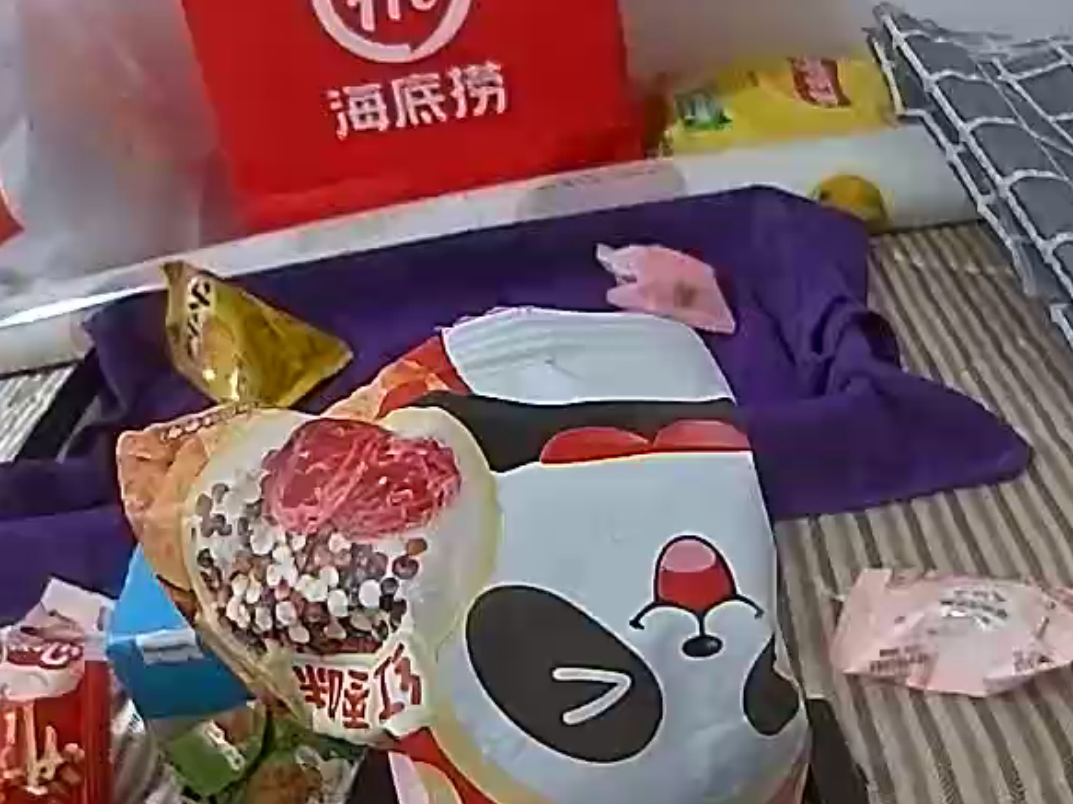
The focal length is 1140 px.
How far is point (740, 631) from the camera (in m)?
0.087
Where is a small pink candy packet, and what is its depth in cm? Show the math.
Position in the image: (969, 637)
Edges: (971, 696), (978, 578)
Apparent size = √((978 - 971)² + (696 - 578)²) = 118 px
Real size ≈ 3.2 cm
Distance from the camera = focal length · real size / apparent size = 1140 · 3.2 / 118 = 30.9 cm
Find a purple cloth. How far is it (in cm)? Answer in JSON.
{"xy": [845, 429], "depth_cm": 36.0}
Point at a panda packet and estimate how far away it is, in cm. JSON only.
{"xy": [508, 571], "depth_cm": 8.7}
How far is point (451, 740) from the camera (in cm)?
8.3
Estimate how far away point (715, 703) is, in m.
0.084
